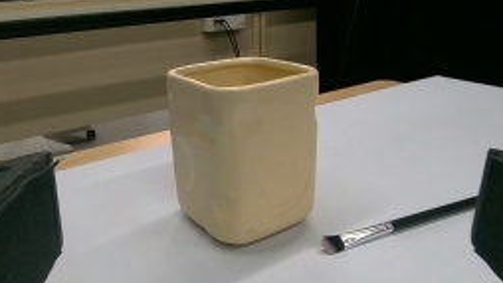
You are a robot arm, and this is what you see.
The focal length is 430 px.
Q: From which side of the photo should a sideways-moving cover start so that the cup at (242, 99) stays visible longer than the slim black-handled makeup brush at (345, 242), left or right?
A: right
Q: In which direction, leftward or rightward from the camera, would a sideways sweep of the slim black-handled makeup brush at (345, 242) bring it into contact with the cup at (242, 99)?
A: leftward
